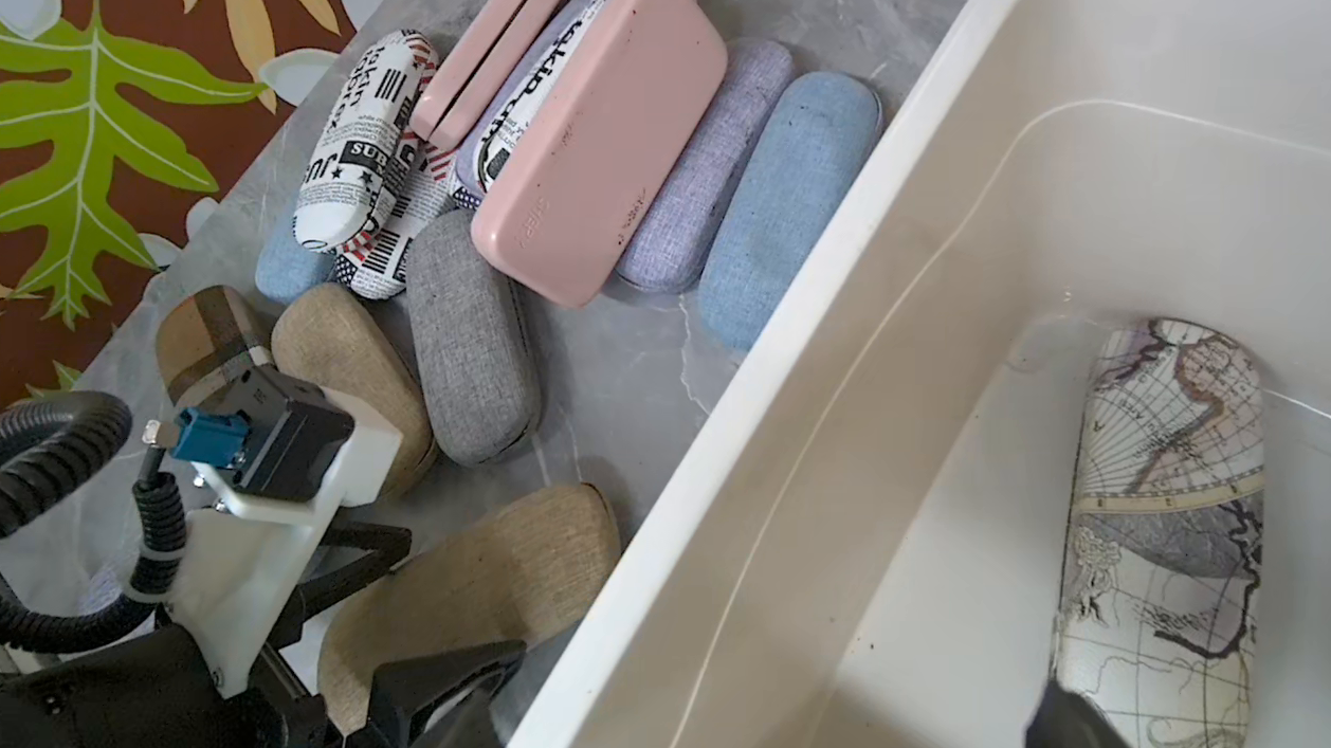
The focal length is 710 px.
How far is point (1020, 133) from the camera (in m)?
0.235
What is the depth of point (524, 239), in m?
0.350
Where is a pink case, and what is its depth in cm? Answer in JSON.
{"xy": [600, 148], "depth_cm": 36.2}
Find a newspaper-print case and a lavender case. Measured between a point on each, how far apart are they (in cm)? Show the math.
Newspaper-print case: at (362, 148), depth ≈ 43.5 cm
Lavender case: at (711, 169), depth ≈ 39.5 cm
Offset across the image ≈ 21.6 cm
Depth offset = 43.5 - 39.5 = 4.0 cm
Total distance = √(offset across the image² + depth offset²) = √(21.6² + 4.0²) = 22.0 cm
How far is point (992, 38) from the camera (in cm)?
19.8
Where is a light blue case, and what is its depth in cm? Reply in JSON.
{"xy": [785, 201], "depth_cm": 37.6}
